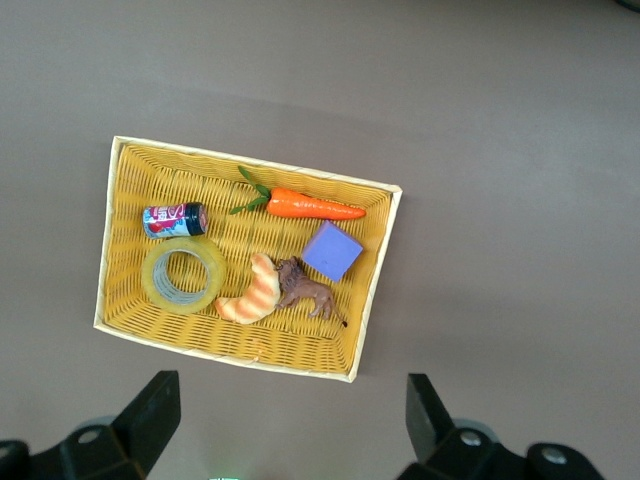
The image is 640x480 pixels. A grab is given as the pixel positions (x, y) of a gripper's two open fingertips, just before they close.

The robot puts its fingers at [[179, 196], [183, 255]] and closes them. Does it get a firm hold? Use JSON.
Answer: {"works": true}

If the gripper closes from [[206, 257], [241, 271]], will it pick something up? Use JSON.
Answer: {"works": false, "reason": "finger_hits_object"}

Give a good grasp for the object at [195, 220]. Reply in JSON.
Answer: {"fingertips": [[153, 244], [177, 257]]}

